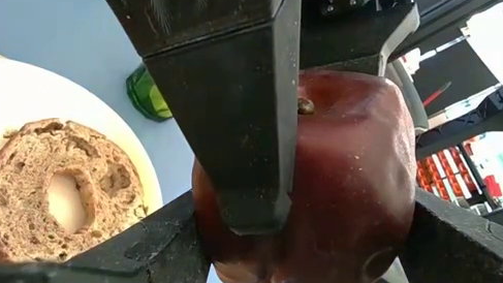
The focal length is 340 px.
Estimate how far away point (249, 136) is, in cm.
5.9
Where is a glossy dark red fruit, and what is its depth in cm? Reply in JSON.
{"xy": [339, 180], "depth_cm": 7.1}
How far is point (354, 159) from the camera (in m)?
0.070
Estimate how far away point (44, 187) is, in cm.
20.4
